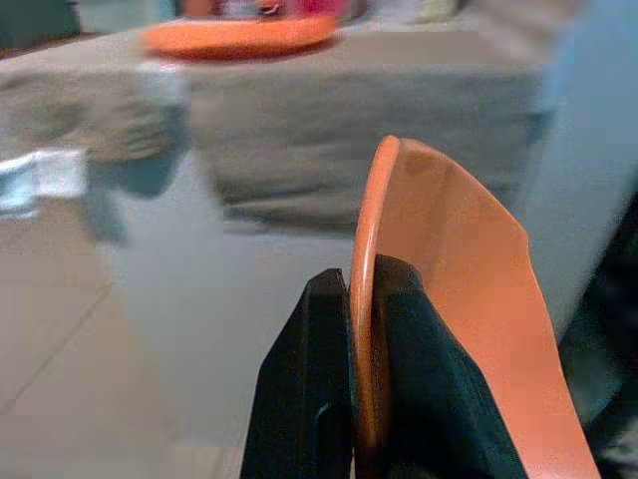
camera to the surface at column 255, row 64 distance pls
15.3 inches
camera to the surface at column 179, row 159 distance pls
17.8 inches
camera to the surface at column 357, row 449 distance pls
2.6 inches
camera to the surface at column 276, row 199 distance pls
18.2 inches
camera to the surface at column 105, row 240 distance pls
22.3 inches
